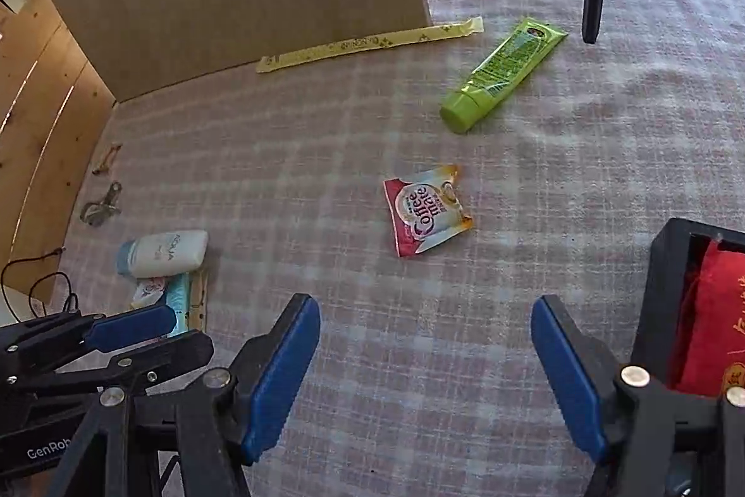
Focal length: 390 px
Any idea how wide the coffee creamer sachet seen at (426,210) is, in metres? 0.052
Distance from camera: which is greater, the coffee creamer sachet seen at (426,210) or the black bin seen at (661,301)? coffee creamer sachet
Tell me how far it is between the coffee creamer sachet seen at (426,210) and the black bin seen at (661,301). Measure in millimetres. 171
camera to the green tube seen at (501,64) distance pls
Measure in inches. 12.4
